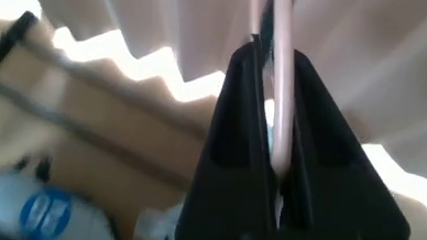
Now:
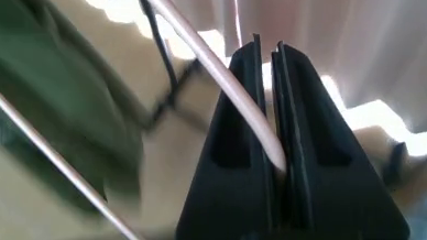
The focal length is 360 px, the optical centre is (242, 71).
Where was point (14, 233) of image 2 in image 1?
out of view
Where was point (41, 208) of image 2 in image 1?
out of view
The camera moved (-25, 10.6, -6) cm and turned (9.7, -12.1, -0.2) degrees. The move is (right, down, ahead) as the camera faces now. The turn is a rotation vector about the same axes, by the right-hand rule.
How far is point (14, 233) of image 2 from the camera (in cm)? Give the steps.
Same point in image 1: out of view, so can't triangulate
Estimated depth ≈ 108.0 cm
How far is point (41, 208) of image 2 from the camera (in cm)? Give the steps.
Same point in image 1: out of view, so can't triangulate
Estimated depth ≈ 110.7 cm
